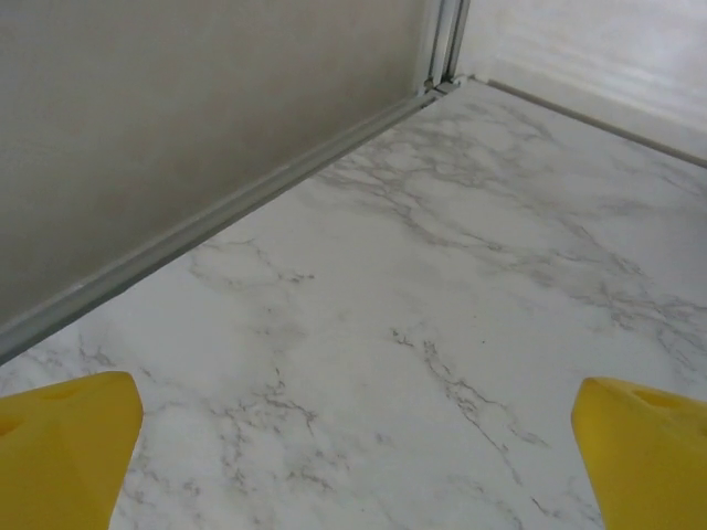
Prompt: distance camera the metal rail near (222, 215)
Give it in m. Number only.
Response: 0.331

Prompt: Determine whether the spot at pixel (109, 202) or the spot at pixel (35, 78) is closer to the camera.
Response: spot at pixel (35, 78)

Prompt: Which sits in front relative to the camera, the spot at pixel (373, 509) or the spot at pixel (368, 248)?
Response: spot at pixel (373, 509)

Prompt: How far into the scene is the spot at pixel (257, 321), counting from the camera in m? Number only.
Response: 0.256

